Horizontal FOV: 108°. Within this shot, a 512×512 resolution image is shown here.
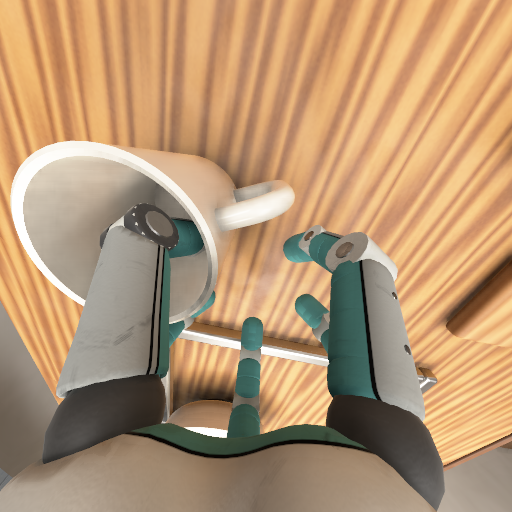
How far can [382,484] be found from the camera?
0.024 metres

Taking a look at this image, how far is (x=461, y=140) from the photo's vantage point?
5.06 inches

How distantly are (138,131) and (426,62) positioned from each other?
0.636 ft

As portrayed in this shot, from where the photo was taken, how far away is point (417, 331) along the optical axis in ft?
0.704

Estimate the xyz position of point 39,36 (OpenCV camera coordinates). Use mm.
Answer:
(-136, -137, 115)

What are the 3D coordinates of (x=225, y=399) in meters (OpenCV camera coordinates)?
(-0.051, 0.241, 0.308)

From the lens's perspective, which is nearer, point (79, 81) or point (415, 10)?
point (415, 10)

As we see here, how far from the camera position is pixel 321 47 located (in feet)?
0.364

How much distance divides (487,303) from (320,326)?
178 millimetres

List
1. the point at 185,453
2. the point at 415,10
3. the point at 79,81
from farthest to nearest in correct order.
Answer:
the point at 79,81 → the point at 415,10 → the point at 185,453

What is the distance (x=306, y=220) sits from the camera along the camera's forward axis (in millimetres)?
160

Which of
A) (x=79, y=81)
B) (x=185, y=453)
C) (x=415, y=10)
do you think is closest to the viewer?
(x=185, y=453)

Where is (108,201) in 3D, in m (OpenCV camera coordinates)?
(-0.086, -0.032, 0.107)

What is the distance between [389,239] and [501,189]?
0.268ft

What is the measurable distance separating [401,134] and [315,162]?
0.195 feet

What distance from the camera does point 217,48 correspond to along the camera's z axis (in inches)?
4.47

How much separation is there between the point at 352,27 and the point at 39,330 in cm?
44.4

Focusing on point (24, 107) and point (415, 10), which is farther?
point (24, 107)

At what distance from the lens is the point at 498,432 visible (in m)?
0.313

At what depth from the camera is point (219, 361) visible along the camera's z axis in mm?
261

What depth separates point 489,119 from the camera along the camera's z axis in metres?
0.123

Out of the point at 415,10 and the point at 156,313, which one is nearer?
the point at 156,313

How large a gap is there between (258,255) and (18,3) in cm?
21.8
